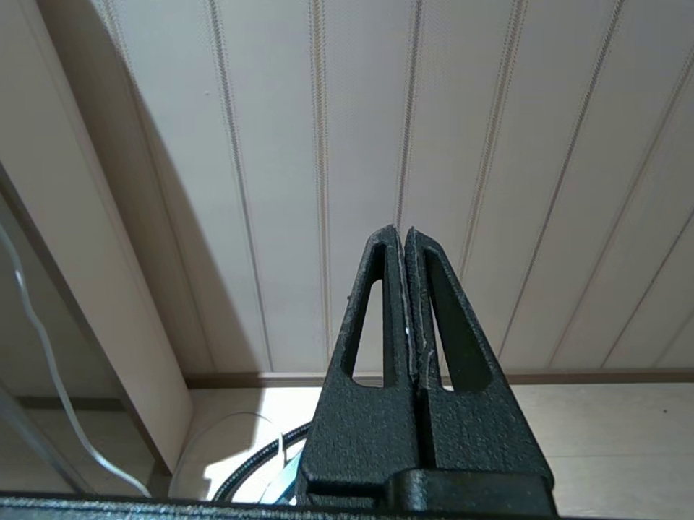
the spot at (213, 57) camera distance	45.3 cm
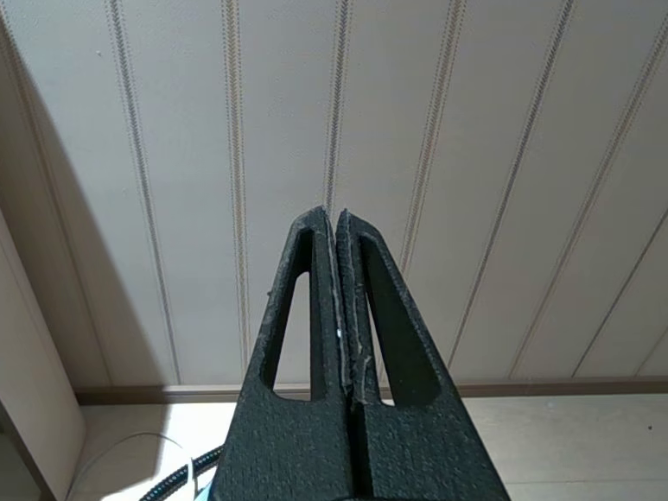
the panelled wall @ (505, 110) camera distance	49.2 cm
